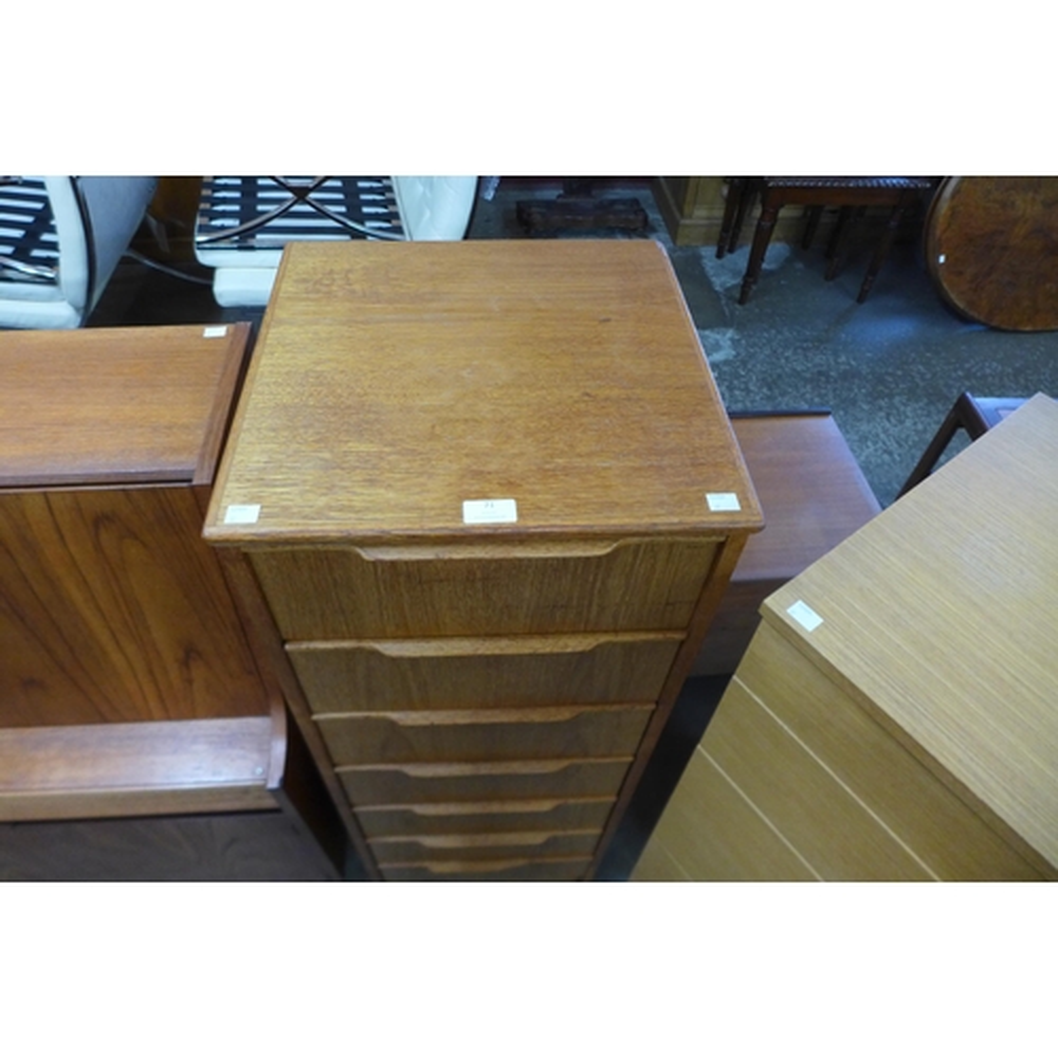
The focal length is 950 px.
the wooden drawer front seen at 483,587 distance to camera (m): 1.002
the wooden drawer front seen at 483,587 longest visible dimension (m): 0.465
